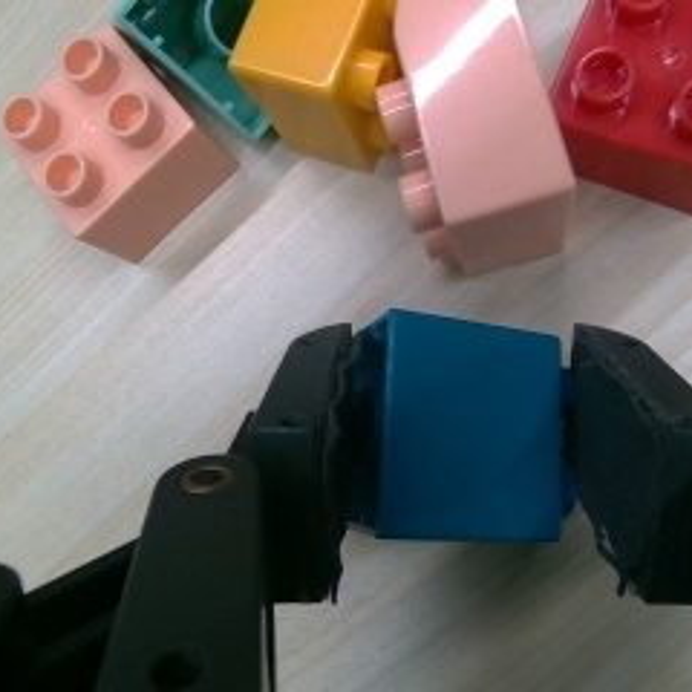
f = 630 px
**Edge to edge, how wide is the blue brick near column 468, row 425 (centimeters)? Tell me briefly.**
It measures about 2.7 cm.

**In this picture, how far from the camera is the pink brick near column 116, row 139 (centimeters)? Tell me briefly.**
About 11.7 cm.

**Depth to the blue brick near column 468, row 425, please. Give it in centimeters. Tell me briefly.**
Around 9.0 cm.

